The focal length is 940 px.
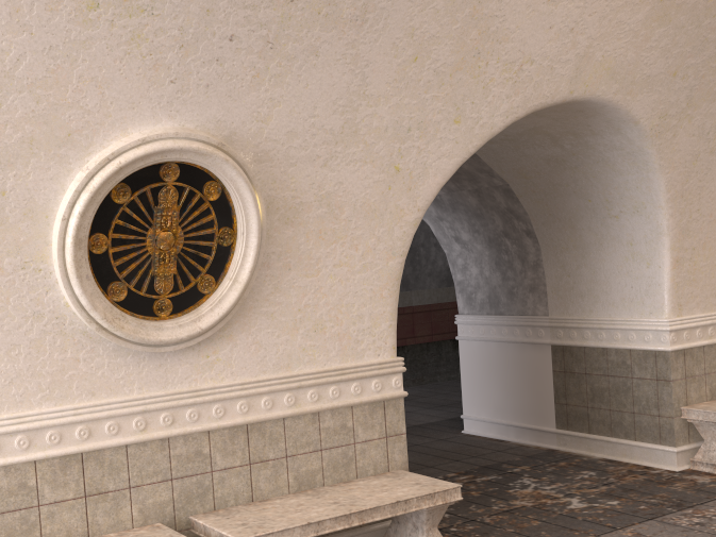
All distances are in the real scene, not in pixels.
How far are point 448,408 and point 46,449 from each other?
710cm

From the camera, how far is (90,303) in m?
4.84

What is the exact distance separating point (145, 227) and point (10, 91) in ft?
4.54

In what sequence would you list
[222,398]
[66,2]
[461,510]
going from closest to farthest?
1. [66,2]
2. [222,398]
3. [461,510]

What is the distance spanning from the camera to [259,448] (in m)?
5.55

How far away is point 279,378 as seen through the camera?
18.5 feet

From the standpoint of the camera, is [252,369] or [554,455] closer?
[252,369]

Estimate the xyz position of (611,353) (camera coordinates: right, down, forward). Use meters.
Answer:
(2.16, 0.73, 8.19)

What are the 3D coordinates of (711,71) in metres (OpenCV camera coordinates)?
(2.53, -1.41, 6.96)

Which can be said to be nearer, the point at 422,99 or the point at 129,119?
the point at 129,119

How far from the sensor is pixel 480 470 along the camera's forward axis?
811cm

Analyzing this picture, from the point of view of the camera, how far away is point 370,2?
16.5 ft

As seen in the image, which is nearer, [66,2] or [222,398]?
[66,2]

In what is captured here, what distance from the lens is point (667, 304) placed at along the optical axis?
7708mm

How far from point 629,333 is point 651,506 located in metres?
1.73

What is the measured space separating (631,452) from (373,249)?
138 inches

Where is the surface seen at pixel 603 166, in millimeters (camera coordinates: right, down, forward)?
(1936, -803, 7595)

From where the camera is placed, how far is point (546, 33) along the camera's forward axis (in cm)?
586

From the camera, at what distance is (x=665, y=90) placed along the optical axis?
6.83 m

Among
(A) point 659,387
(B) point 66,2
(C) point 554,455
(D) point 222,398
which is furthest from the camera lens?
(C) point 554,455

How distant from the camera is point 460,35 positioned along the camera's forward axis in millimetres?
5521

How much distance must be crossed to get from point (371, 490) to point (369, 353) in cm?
89

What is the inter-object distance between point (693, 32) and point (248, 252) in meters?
3.45
